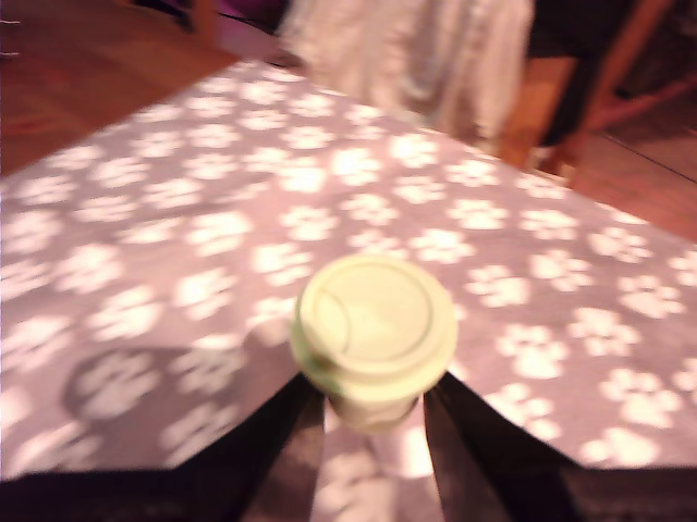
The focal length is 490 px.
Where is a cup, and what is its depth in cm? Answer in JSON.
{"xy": [375, 369], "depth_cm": 9.1}
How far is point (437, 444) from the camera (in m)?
0.106
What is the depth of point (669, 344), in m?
0.255
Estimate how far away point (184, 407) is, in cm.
22.4
